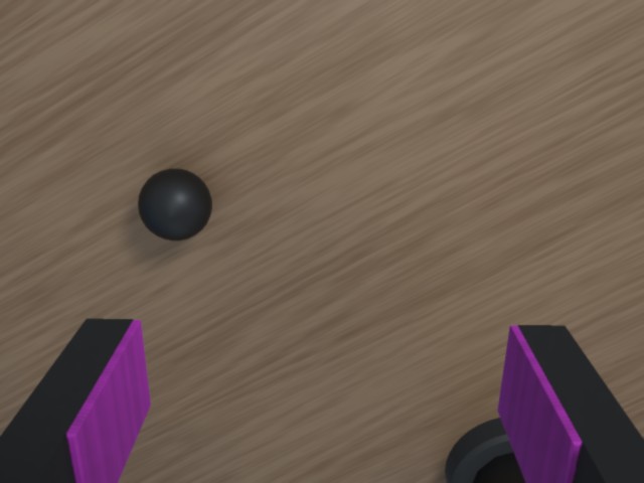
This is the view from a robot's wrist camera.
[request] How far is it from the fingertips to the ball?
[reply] About 19.8 centimeters from the ball.
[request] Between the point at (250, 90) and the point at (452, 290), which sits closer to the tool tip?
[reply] That's the point at (250, 90).
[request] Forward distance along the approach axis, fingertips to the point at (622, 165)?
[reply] Roughly 23.3 centimeters ahead of the tips.
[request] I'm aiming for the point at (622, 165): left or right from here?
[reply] Right for the point at (622, 165).
